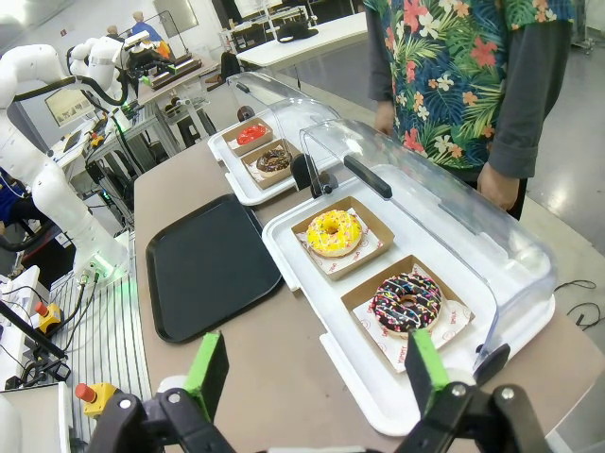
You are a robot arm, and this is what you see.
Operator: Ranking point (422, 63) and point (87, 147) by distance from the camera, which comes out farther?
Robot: For point (422, 63) versus point (87, 147), the deeper object is point (87, 147).
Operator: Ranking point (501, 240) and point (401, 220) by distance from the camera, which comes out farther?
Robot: For point (501, 240) versus point (401, 220), the deeper object is point (401, 220).
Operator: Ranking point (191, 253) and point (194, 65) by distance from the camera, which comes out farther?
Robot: For point (191, 253) versus point (194, 65), the deeper object is point (194, 65).
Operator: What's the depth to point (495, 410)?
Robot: The distance between the lens and point (495, 410) is 94 millimetres.
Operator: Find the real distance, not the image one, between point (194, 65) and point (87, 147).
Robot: The Euclidean distance from point (194, 65) to point (87, 147) measures 981 millimetres.
